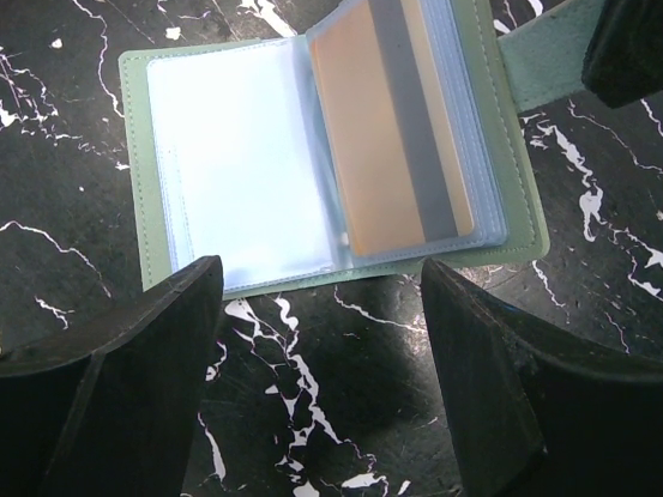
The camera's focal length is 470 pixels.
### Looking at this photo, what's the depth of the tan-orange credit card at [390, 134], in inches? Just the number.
6.1

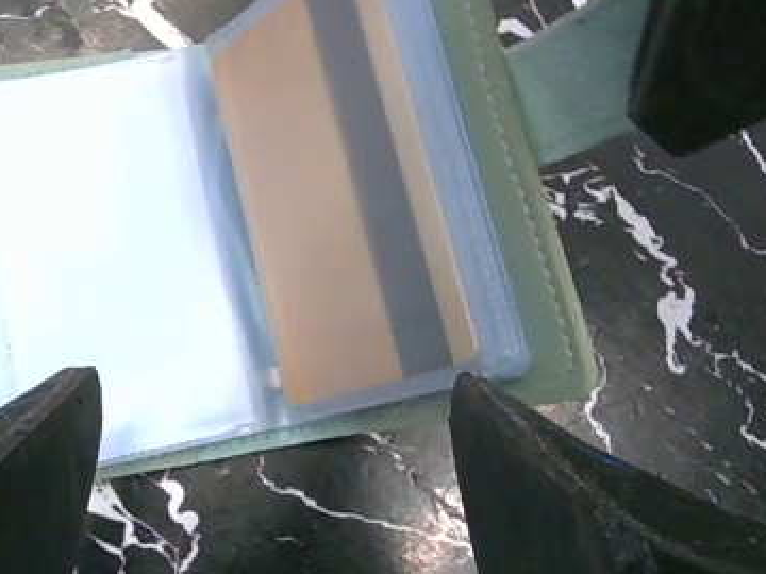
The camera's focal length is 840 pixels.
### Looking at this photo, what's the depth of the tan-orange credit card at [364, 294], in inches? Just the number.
6.7

